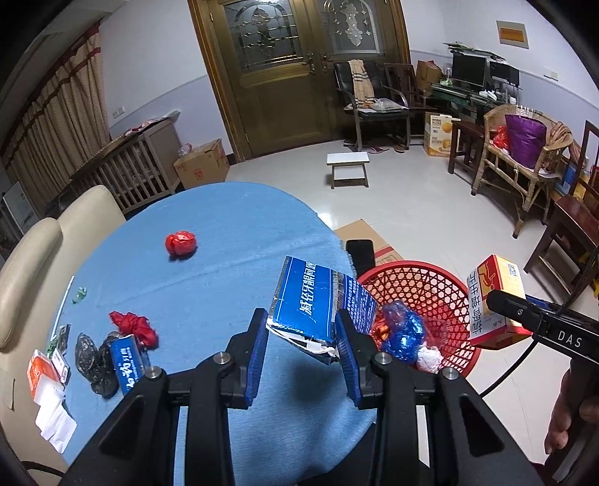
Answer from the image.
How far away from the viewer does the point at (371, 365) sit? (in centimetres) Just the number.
7.2
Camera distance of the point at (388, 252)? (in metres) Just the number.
0.567
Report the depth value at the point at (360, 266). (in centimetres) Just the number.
53.6
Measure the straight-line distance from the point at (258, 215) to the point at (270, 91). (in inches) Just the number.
86.6
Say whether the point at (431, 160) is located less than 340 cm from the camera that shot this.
yes
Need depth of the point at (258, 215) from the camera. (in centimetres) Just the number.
47.4
